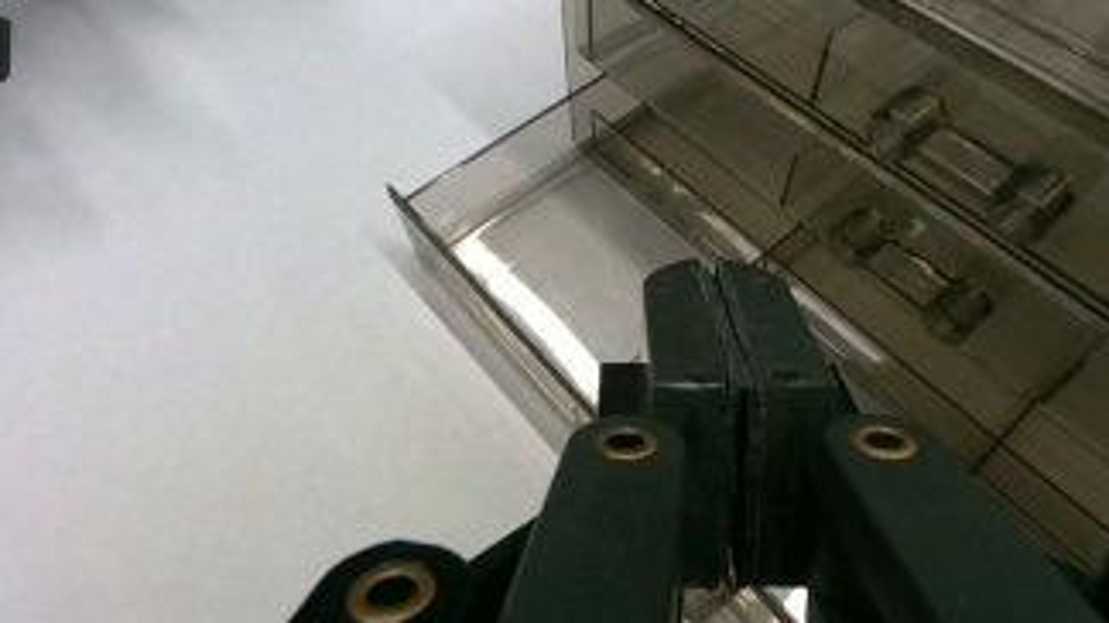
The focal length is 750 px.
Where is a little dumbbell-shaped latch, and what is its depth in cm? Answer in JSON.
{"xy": [1025, 196], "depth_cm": 11.9}
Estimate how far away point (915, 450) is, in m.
0.068
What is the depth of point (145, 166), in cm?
24.3
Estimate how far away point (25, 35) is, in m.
0.281
